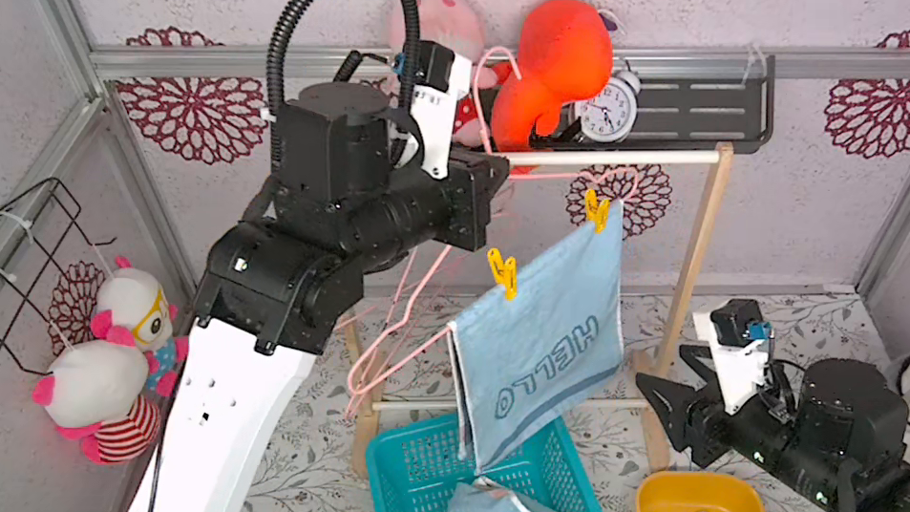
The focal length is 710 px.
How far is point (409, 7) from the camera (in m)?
0.46
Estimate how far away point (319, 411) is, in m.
1.09
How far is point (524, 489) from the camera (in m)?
1.00
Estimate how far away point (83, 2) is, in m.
0.90
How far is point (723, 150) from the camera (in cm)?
72.5
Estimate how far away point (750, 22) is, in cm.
92.7
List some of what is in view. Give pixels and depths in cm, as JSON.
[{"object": "white alarm clock", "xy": [608, 117], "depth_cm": 91.9}, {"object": "white pink plush toy", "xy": [95, 394], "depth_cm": 86.8}]
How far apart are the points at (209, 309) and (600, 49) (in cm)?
61.8
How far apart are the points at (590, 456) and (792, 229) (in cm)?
52.4
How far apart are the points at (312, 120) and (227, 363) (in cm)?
15.2
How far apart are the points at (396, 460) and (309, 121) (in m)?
0.61
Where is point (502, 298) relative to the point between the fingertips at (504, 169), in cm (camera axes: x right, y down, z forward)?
-0.1, 10.7, 6.2
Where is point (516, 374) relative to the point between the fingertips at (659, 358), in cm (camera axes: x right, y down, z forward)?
-13.5, 1.8, 10.9
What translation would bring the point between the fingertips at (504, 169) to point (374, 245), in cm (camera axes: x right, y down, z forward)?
-9.1, 8.7, -12.8
